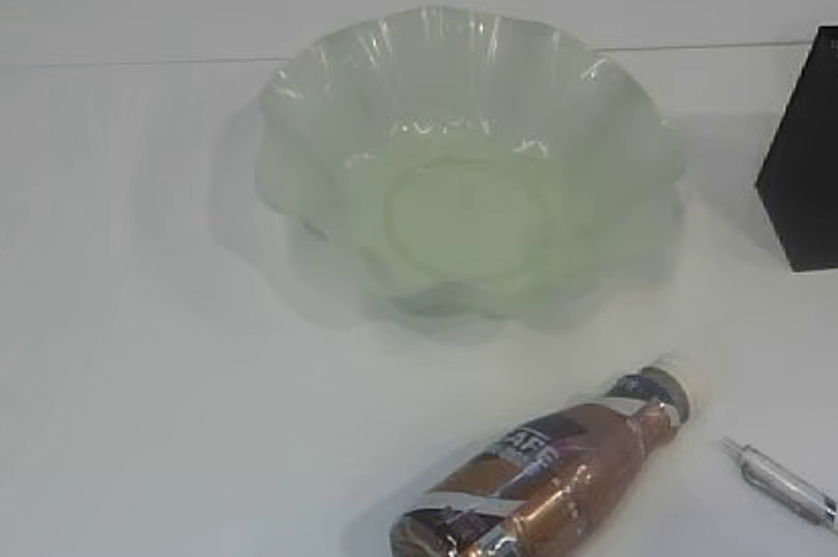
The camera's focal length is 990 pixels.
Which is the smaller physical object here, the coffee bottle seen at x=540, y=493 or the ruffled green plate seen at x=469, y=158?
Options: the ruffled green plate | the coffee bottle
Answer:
the coffee bottle
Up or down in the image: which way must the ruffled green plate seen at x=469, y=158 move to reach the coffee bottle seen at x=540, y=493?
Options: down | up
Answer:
down
